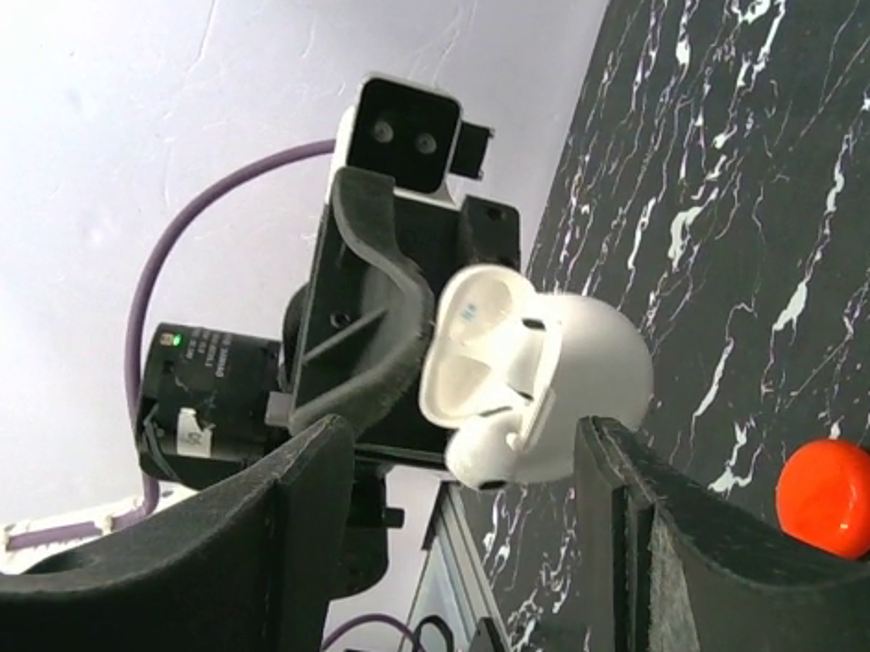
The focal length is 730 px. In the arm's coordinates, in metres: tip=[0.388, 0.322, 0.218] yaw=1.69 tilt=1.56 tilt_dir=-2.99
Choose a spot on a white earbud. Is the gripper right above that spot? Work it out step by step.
White earbud: pixel (483, 455)
Spot straight below the gripper: (538, 443)
Gap right in the picture: about -0.014 m
Gap up in the picture: about 0.003 m
Picture right, in the arm's axes = (cos(yaw), sin(yaw)) = (cos(1.69), sin(1.69)) = (-0.119, 0.993)
Picture up, in the arm's axes = (-sin(yaw), cos(yaw)) = (-0.993, -0.119)
Move = gap right * picture right + gap up * picture up = -0.014 * (-0.119, 0.993) + 0.003 * (-0.993, -0.119) = (-0.001, -0.014) m
New position = tip + move = (0.388, 0.322) + (-0.001, -0.014) = (0.387, 0.308) m
Distance to move = sqrt((-0.001)^2 + (-0.014)^2) = 0.014 m
Lined up (within 0.02 m)? 0.014 < 0.02, so yes
